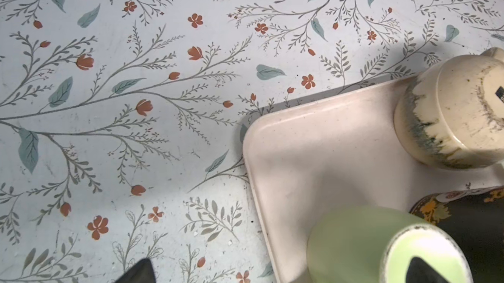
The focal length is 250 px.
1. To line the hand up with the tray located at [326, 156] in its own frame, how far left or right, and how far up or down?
right by 4.8 centimetres, down by 5.6 centimetres
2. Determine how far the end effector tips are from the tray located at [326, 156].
approximately 17.5 centimetres
